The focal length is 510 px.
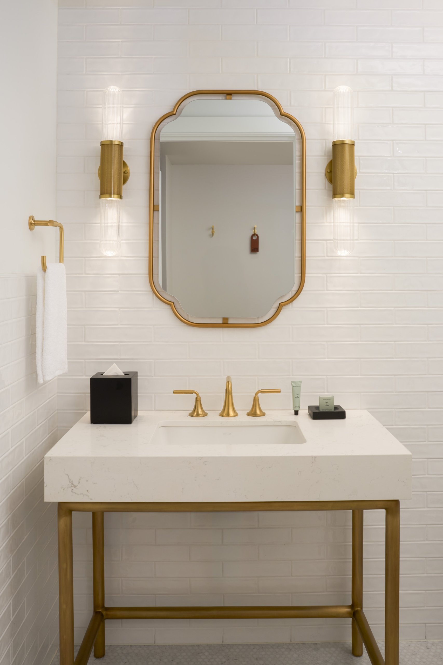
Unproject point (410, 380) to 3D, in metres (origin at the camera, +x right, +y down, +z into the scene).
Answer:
(0.77, 0.20, 2.10)

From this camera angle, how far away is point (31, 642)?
1.78 metres

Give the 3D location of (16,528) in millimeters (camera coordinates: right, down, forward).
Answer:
(-655, 625, 1642)

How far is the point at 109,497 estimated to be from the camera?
4.93ft

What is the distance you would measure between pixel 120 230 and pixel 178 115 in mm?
504

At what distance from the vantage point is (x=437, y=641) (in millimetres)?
2141

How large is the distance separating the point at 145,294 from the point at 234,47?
103 centimetres

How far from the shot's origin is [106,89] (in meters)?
1.97

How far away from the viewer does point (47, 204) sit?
1929 millimetres

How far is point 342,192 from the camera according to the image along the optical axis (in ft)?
6.40

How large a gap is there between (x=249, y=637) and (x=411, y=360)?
1318 mm

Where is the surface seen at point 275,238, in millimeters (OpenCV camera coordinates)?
(216, -371, 2033)

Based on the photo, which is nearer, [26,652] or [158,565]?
[26,652]

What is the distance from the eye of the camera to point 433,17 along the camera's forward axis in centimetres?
203

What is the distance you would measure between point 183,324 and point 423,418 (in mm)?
1053

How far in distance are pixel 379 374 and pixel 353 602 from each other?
910 mm

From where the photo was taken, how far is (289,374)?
2.08 meters

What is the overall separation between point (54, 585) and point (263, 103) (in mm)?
2081

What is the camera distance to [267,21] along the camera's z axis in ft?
6.63

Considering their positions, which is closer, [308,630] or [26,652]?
[26,652]
